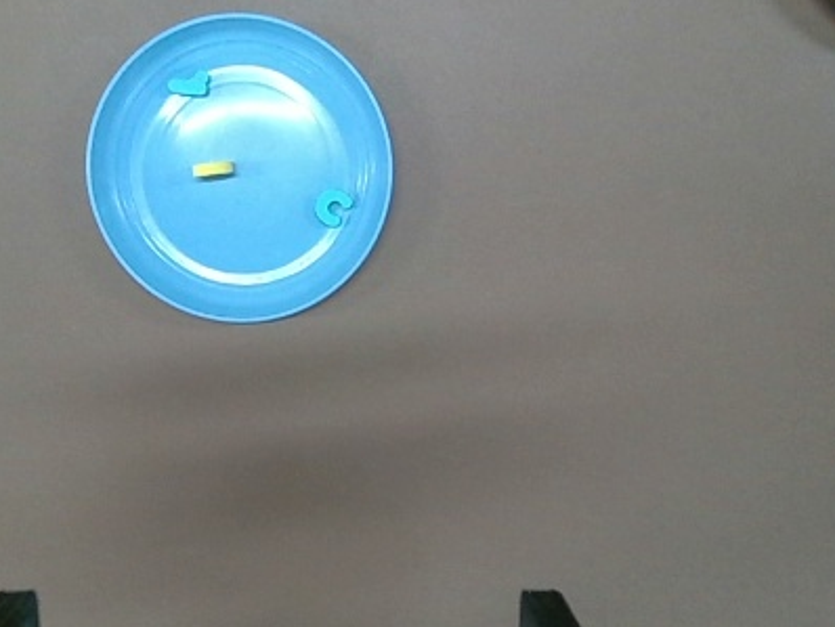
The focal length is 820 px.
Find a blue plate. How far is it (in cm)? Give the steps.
Pixel: (240, 149)
Edge pixels: (239, 15), (239, 321)
Size in pixels = 321 − 15 = 306 px
Actual size ≈ 19.7 cm
Distance from the camera = focal length × actual size / size in pixels = 820 × 19.7 / 306 = 52.8 cm
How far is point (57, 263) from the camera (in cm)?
55.2
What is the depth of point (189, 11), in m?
0.53
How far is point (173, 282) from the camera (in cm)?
54.2
